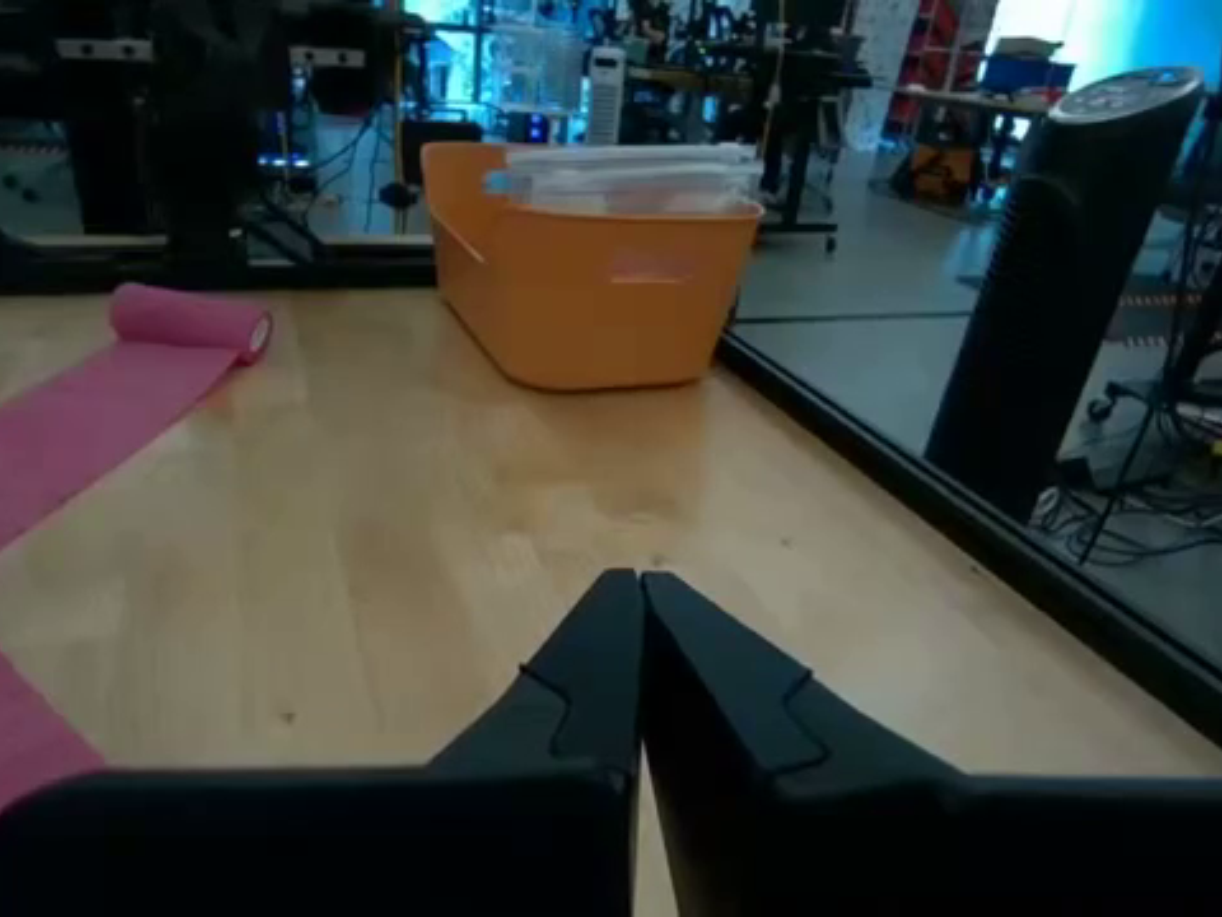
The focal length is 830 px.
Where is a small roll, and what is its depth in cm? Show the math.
Location: (159, 317)
Edge pixels: (110, 308), (268, 337)
Apparent size = √((268 - 110)² + (337 - 308)²) = 161 px
Real size ≈ 10.7 cm
Depth = focal length · real size / apparent size = 830 · 10.7 / 161 = 55.2 cm
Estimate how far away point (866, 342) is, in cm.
323.2
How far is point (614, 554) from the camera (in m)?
0.39
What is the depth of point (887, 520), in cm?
43.3
